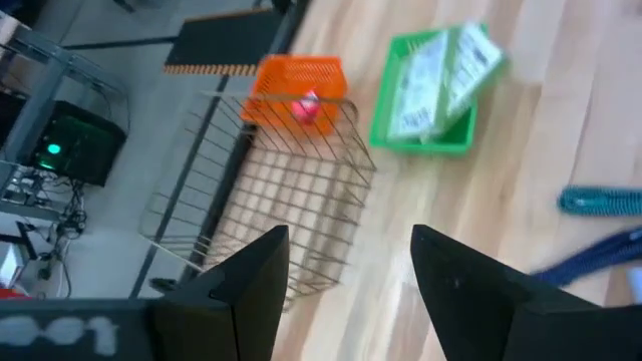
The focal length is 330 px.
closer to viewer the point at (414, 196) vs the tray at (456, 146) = tray at (456, 146)
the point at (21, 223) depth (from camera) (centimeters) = 237.8
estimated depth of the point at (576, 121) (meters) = 0.332
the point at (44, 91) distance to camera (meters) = 2.050
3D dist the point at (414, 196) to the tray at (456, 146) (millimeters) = 84
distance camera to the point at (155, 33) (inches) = 106.5
